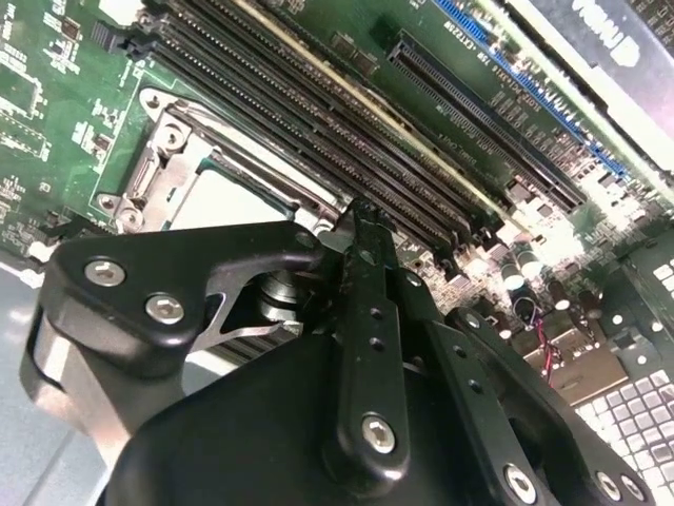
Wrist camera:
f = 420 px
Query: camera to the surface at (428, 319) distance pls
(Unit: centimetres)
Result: about 10.0 centimetres
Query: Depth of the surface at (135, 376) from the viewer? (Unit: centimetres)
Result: about 6.8 centimetres
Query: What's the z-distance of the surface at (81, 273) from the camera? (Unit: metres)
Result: about 0.068 metres
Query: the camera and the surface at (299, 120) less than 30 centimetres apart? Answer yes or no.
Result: yes
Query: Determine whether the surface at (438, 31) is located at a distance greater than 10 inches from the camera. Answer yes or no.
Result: no
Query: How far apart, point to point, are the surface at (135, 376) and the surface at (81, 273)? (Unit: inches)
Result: about 0.7 inches
